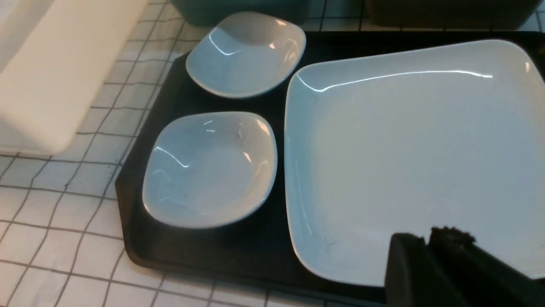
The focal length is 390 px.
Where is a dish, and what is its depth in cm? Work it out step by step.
Pixel: (210, 171)
Edges: (145, 172), (276, 168)
Span in the image = sqrt((276 - 145)^2 + (172 - 168)^2) = 131 px
True span: about 12.8 cm
Depth = focal length * true span / span in the image = 390 * 12.8 / 131 = 38.1 cm
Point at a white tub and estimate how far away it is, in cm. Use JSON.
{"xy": [63, 35], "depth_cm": 42.1}
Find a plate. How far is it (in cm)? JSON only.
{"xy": [245, 58], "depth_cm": 48.0}
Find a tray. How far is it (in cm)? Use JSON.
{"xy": [241, 253], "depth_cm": 35.1}
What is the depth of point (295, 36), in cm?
45.4
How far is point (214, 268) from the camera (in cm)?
34.8
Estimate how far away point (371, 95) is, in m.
0.416
